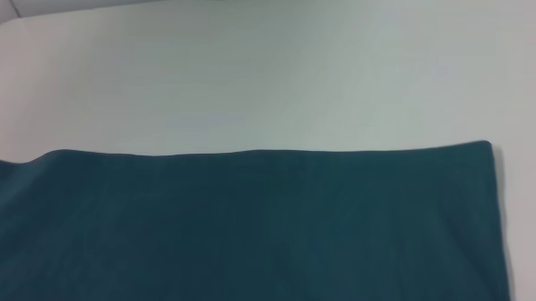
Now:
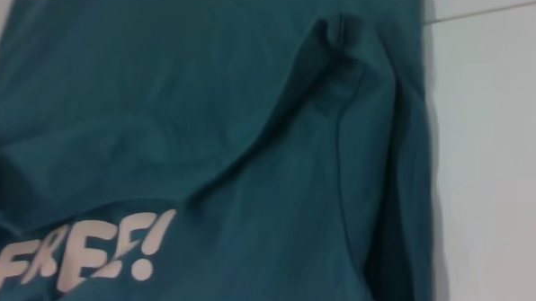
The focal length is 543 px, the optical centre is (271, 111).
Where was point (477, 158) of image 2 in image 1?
out of view
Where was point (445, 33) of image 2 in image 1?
out of view
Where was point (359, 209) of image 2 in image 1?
out of view
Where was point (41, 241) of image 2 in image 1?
out of view
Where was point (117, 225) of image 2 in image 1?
out of view
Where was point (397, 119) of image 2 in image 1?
out of view
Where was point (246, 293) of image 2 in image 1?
out of view
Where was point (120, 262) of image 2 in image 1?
out of view
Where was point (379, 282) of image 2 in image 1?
out of view
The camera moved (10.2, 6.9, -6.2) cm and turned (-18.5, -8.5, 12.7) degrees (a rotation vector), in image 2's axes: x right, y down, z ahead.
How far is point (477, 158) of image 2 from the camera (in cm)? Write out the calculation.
Match in image 1: out of view, so can't triangulate
Depth by eye ≈ 29.7 cm
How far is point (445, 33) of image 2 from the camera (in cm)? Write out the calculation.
Match in image 1: out of view, so can't triangulate
Depth by eye ≈ 35.2 cm
